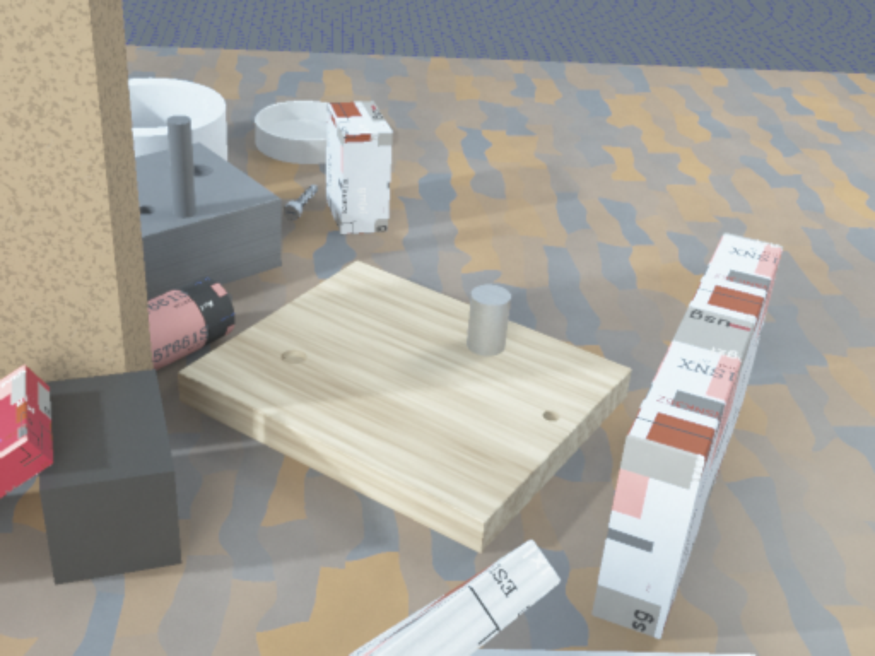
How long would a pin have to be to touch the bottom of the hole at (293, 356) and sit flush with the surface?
approx. 0.4 cm
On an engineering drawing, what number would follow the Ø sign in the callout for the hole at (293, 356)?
approx. 1.3 cm
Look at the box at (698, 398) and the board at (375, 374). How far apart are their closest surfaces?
approx. 2.7 cm
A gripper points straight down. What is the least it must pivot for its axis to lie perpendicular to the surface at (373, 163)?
approx. 90°
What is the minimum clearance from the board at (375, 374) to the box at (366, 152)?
approx. 6.3 cm
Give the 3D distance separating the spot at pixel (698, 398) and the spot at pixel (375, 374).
approx. 18.1 cm
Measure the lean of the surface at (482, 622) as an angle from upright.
approx. 56°
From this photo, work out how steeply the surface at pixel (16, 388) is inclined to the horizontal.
approx. 30°
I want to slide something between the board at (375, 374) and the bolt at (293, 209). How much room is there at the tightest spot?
approx. 8.6 cm
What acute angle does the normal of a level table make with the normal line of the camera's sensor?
approx. 58°
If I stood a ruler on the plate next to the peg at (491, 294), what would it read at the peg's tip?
approx. 3.0 cm
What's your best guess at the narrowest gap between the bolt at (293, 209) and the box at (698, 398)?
approx. 27.2 cm
